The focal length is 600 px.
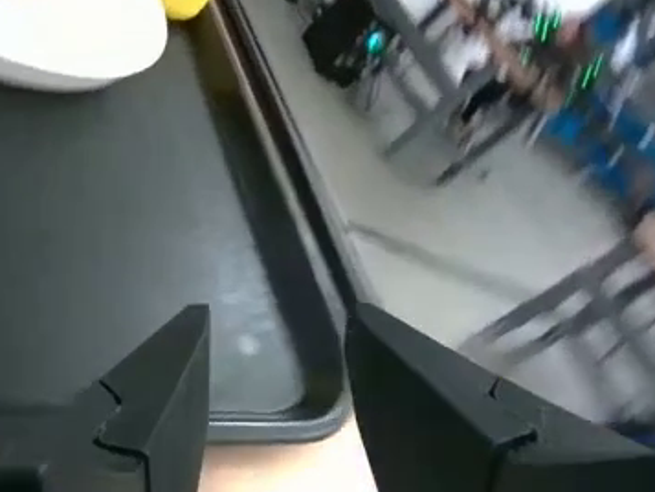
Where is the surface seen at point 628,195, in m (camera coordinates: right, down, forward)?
(1.927, -0.331, 4.210)

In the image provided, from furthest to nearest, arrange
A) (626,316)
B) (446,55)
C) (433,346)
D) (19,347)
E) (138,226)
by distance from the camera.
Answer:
(446,55) > (626,316) > (138,226) > (19,347) > (433,346)

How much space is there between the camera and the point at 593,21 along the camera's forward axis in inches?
149.90

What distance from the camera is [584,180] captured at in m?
4.533

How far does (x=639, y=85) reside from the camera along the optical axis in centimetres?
405.7

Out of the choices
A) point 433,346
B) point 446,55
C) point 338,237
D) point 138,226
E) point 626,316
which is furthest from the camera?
point 446,55

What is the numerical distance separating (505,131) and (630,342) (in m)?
1.727

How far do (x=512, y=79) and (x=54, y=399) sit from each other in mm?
3456

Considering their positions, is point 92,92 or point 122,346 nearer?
point 122,346

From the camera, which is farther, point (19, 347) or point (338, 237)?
point (338, 237)

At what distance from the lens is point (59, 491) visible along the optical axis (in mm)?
36

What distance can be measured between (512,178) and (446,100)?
1551 millimetres

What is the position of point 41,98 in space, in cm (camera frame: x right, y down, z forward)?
(-15.6, -8.1, 30.5)

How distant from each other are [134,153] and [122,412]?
296 millimetres

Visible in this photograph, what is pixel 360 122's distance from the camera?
3434mm

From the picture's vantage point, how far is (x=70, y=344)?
0.751 feet

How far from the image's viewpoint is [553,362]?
325.0 centimetres

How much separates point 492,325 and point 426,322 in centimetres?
56.4

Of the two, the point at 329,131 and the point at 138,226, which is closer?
the point at 138,226

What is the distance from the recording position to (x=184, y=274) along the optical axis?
0.306 m

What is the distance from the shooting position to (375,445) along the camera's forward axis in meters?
0.094

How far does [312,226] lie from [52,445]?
0.375m

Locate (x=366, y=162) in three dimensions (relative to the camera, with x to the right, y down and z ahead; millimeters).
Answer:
(182, -427, 3112)
